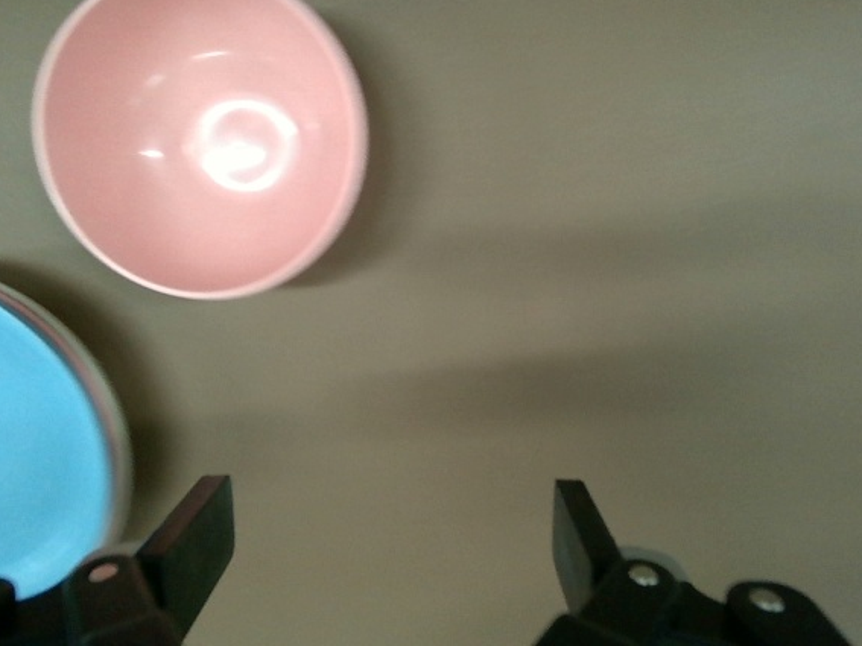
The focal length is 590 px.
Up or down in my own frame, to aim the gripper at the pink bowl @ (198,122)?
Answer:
up
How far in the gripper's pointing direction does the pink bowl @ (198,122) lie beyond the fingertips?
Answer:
134 mm
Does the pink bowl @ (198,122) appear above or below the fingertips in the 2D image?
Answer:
above
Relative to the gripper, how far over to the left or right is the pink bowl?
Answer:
left by 103 mm
